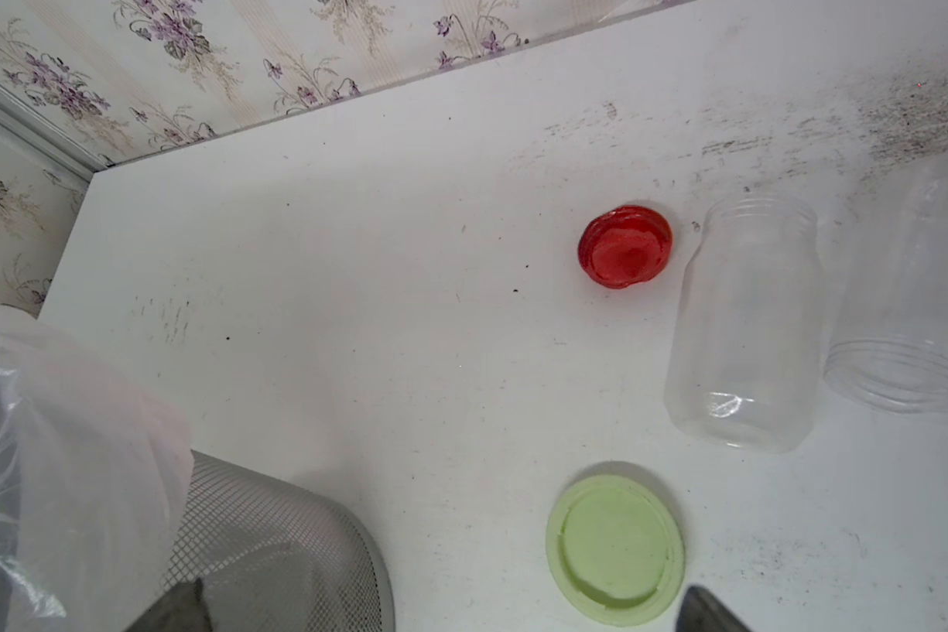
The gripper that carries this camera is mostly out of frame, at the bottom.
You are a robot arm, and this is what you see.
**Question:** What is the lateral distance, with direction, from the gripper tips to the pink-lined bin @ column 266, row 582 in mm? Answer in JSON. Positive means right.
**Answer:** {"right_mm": -89}

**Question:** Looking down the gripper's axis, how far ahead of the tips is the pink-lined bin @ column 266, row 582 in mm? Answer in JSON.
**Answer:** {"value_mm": 120}

